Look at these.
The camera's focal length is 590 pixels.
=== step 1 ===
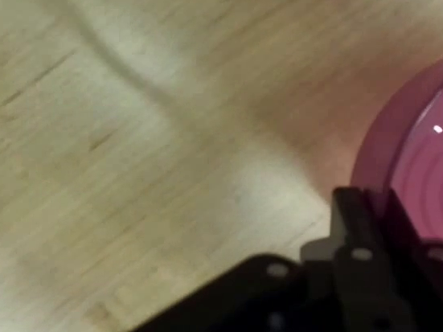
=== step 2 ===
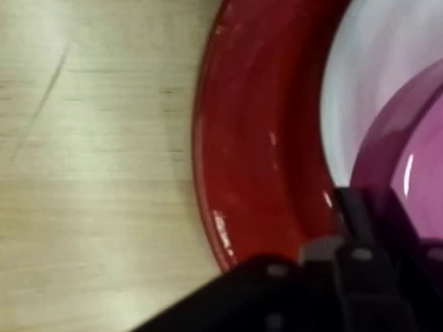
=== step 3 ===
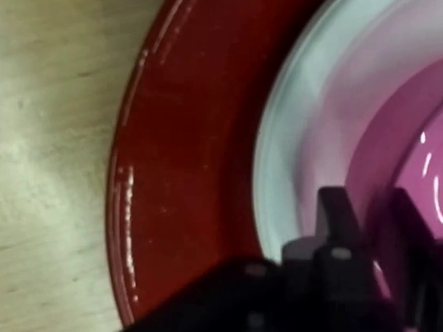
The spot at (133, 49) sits 7.2 inches from the camera.
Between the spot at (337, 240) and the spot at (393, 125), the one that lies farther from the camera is the spot at (393, 125).
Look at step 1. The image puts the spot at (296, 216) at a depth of 9.1 inches.
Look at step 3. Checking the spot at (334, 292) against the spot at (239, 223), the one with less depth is the spot at (334, 292).
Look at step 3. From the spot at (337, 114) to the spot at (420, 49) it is 1.3 inches.
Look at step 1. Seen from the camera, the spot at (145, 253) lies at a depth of 9.2 inches.
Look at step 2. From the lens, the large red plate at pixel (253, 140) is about 8.7 inches away.
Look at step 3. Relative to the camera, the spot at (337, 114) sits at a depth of 7.3 inches.
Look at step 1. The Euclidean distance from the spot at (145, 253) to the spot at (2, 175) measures 2.4 inches.
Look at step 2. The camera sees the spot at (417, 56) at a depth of 8.8 inches.
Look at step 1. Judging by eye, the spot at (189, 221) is 9.1 inches from the camera.
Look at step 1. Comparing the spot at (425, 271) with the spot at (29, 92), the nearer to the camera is the spot at (425, 271).
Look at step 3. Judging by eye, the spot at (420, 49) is 7.2 inches from the camera.
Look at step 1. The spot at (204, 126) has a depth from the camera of 8.7 inches.
